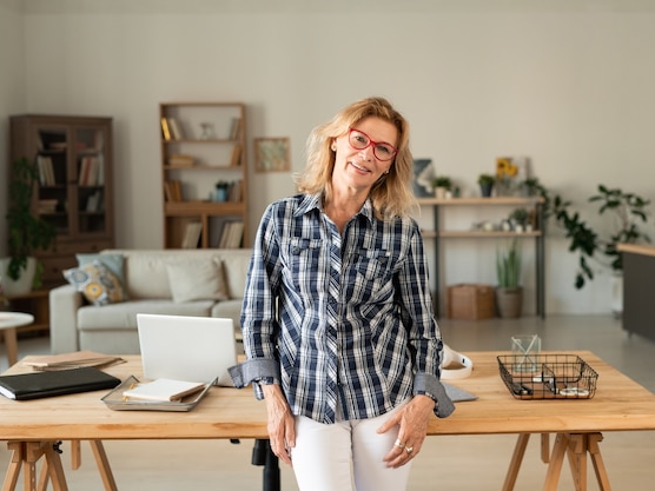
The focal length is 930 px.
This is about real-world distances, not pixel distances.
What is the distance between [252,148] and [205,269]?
268 centimetres

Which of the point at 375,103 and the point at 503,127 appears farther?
the point at 503,127

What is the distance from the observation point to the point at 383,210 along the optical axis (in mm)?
2358

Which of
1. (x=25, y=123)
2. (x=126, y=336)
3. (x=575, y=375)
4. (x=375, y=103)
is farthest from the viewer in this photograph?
(x=25, y=123)

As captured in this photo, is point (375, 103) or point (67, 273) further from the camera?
point (67, 273)

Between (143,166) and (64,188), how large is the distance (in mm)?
947

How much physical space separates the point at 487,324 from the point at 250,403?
658 cm

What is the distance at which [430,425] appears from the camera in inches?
96.1

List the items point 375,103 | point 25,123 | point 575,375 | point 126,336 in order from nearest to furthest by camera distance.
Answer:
1. point 375,103
2. point 575,375
3. point 126,336
4. point 25,123

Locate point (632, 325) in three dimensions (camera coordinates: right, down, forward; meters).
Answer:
(2.58, 0.68, 7.89)

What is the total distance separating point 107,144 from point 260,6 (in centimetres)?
209

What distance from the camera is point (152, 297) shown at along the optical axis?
24.7ft

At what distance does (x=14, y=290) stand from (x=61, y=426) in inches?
248

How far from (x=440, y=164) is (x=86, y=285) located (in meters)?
4.12

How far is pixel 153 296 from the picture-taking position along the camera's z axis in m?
7.52

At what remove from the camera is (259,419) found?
7.99 ft

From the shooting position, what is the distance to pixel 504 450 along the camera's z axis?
4.52 meters

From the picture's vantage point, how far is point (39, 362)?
10.3ft

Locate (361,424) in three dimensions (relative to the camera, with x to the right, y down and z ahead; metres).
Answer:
(0.08, 0.43, 2.25)

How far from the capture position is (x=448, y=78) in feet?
31.5

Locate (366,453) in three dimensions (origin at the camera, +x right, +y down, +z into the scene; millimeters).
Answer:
(95, 504, 2257)

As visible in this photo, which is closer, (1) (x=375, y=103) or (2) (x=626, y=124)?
(1) (x=375, y=103)

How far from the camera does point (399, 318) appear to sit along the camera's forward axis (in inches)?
94.9
